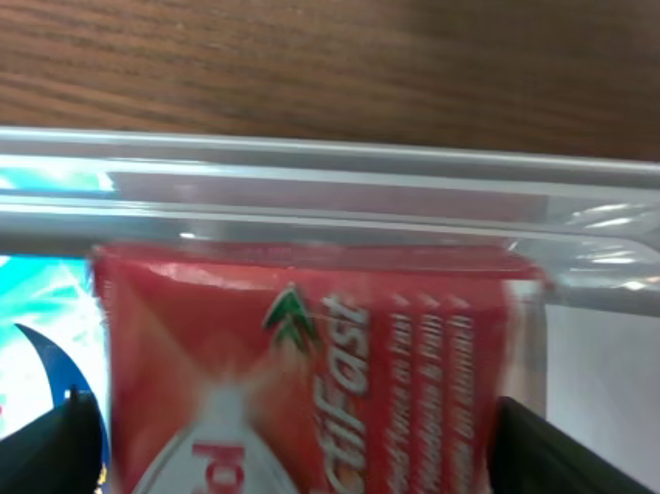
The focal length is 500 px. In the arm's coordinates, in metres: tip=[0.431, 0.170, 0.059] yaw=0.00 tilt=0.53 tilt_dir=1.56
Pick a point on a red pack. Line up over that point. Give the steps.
Red pack: at (309, 356)
Where the gripper would land: (291, 436)
Gap right in the picture ≈ 0.003 m
Gap up in the picture ≈ 0.016 m
Picture right, in the arm's axes = (cos(yaw), sin(yaw)) = (cos(0.00), sin(0.00)) = (1.000, 0.000)
Picture up, in the arm's axes = (-sin(yaw), cos(yaw)) = (0.000, 1.000)
Move = gap right × picture right + gap up × picture up = 0.003 × (1.000, 0.000) + 0.016 × (0.000, 1.000) = (0.003, 0.016) m
New position = tip + move = (0.431, 0.170) + (0.003, 0.016) = (0.434, 0.186) m
Distance to move = √(0.003² + 0.016²) = 0.016 m
Lined up already (within 0.02 m)? 0.016 < 0.02, so yes
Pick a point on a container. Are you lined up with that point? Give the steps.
Container: at (657, 240)
Where the gripper would land: (291, 436)
Gap right in the picture ≈ 0.122 m
Gap up in the picture ≈ 0.046 m
Picture right, in the arm's axes = (cos(yaw), sin(yaw)) = (cos(0.00), sin(0.00)) = (1.000, 0.000)
Picture up, in the arm's axes = (-sin(yaw), cos(yaw)) = (0.000, 1.000)
Move = gap right × picture right + gap up × picture up = 0.122 × (1.000, 0.000) + 0.046 × (0.000, 1.000) = (0.122, 0.046) m
New position = tip + move = (0.431, 0.170) + (0.122, 0.046) = (0.553, 0.216) m
Distance to move = √(0.122² + 0.046²) = 0.130 m
Lined up (within 0.02 m)? 0.130 ≥ 0.02, so no
